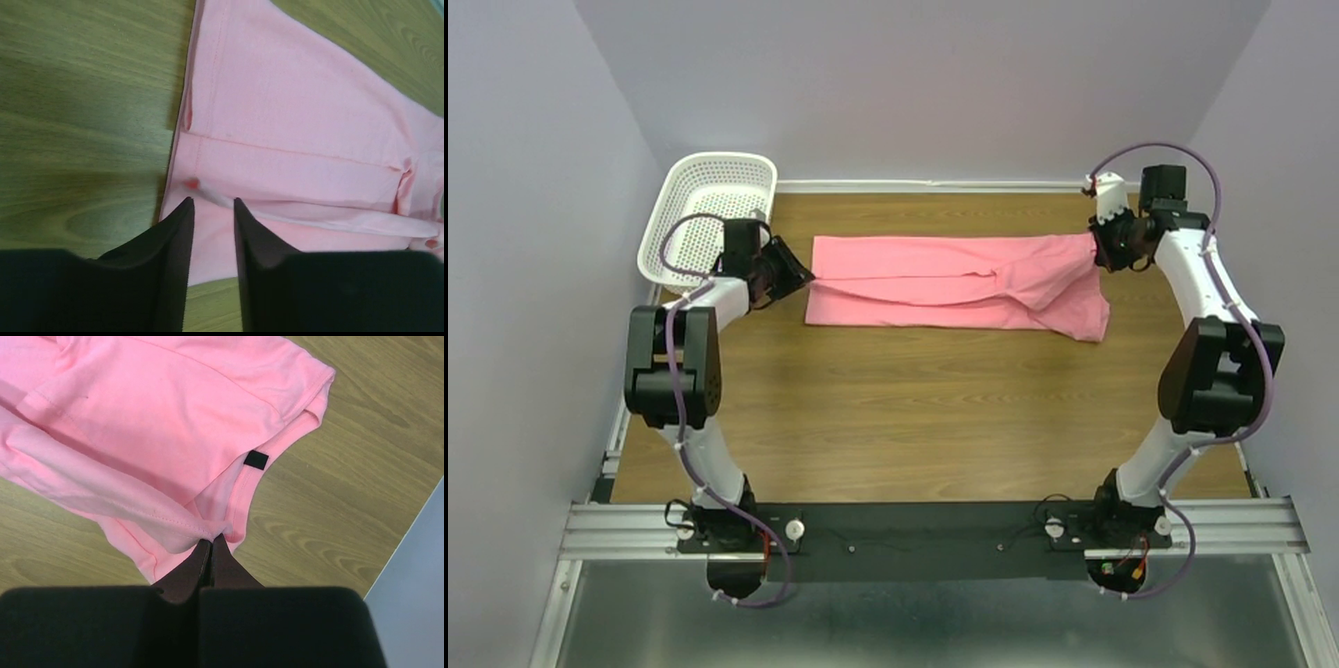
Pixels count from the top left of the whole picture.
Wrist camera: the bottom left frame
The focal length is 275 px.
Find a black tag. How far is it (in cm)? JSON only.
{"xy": [256, 459], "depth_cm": 27.3}
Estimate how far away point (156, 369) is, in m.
0.245
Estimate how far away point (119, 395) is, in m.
0.244
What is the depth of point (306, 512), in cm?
30.0
